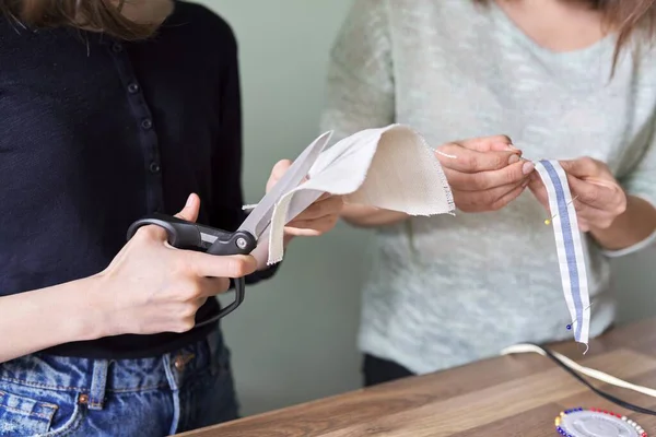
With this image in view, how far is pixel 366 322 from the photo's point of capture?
0.91 m

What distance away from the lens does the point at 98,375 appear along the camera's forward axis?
24.1 inches

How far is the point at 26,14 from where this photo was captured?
60 cm

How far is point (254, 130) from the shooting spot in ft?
3.70

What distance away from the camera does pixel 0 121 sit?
0.59 m

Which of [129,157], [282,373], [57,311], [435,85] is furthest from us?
[282,373]

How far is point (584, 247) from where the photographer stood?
2.76 ft

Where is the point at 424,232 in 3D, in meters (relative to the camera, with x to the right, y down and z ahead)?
(0.12, 0.02, 0.85)

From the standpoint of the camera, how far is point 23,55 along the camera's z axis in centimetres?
60

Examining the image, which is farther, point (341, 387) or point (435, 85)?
point (341, 387)

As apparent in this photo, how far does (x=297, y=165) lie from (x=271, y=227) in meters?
0.06

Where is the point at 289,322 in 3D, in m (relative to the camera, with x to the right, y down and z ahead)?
(-0.07, 0.18, 1.21)

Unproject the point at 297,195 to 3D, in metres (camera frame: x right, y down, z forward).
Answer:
(-0.02, -0.02, 0.52)

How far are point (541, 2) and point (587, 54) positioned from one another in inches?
3.2

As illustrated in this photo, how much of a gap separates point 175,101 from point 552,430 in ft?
1.51

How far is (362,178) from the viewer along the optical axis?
0.48 metres

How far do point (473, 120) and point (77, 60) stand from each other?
0.43m

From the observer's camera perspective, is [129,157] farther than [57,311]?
Yes

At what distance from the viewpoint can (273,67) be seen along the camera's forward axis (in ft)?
3.69

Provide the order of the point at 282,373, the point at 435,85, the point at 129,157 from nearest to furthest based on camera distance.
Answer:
the point at 129,157 → the point at 435,85 → the point at 282,373

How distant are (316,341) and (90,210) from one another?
0.70m

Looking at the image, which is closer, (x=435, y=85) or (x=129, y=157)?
(x=129, y=157)

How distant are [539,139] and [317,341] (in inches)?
23.5
